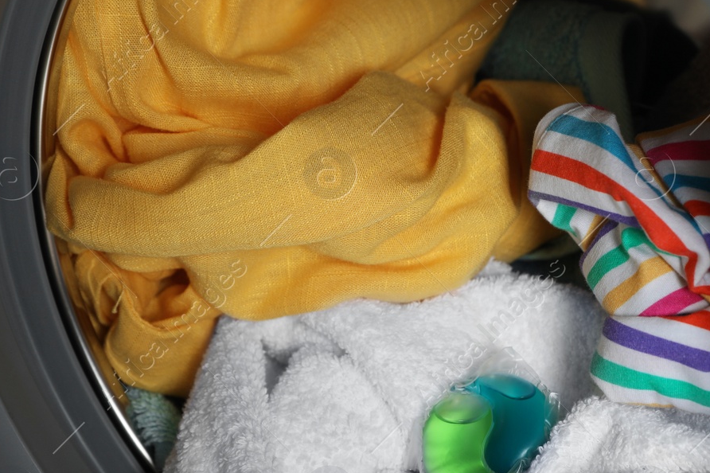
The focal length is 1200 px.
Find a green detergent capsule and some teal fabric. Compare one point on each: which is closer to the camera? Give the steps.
Green detergent capsule: pixel (483, 437), depth ≈ 37.3 cm
Teal fabric: pixel (154, 422), depth ≈ 41.1 cm
Comparison: 37.3 < 41.1
Closer to the camera: green detergent capsule
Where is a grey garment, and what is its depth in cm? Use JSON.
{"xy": [591, 51], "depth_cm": 42.0}
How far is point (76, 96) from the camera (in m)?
0.369
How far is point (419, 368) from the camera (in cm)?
37.9
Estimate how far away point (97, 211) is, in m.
0.348
